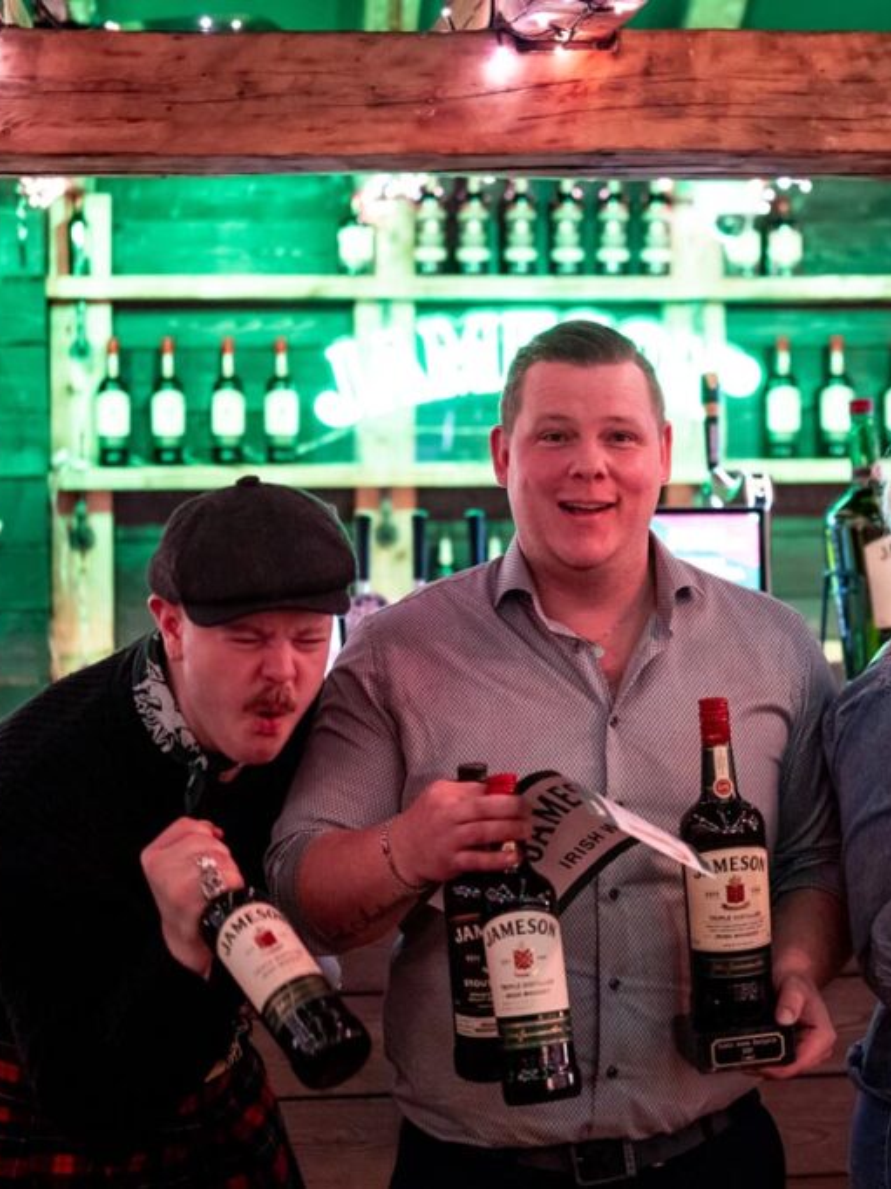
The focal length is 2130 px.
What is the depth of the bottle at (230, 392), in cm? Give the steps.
Opposite edges: (228, 336), (227, 465)
Physical size ≈ 30.1 cm
Apparent size = √((228 - 227)² + (465 - 336)²) = 129 px
Depth = focal length · physical size / apparent size = 2130 · 30.1 / 129 = 497.0 cm
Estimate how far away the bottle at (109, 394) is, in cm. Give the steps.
Opposite edges: (112, 337), (112, 466)
Physical size ≈ 29.9 cm
Apparent size = 466 - 337 = 129 px
Depth = focal length · physical size / apparent size = 2130 · 29.9 / 129 = 493.7 cm
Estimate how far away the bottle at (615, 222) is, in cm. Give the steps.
Opposite edges: (613, 181), (613, 275)
Physical size ≈ 22.4 cm
Apparent size = 275 - 181 = 94 px
Depth = focal length · physical size / apparent size = 2130 · 22.4 / 94 = 507.6 cm
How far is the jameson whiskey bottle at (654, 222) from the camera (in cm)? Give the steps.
Opposite edges: (658, 180), (655, 276)
Physical size ≈ 22.8 cm
Apparent size = √((658 - 655)² + (276 - 180)²) = 96 px
Depth = focal length · physical size / apparent size = 2130 · 22.8 / 96 = 505.9 cm
